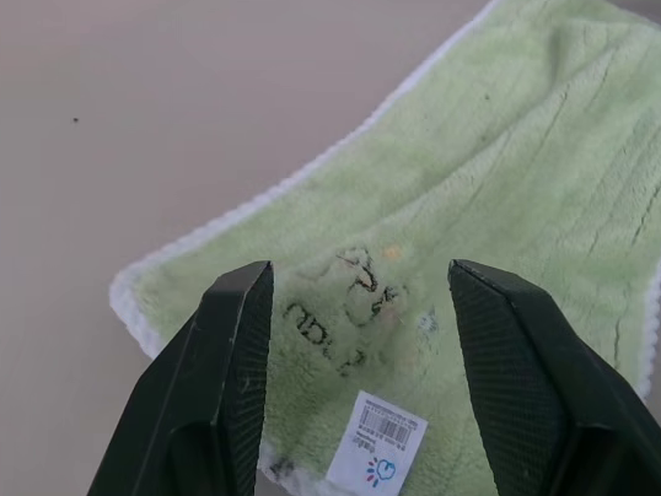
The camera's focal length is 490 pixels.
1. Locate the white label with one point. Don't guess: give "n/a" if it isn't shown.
x=379, y=440
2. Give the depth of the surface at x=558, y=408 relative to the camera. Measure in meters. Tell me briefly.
0.062 m from the camera.
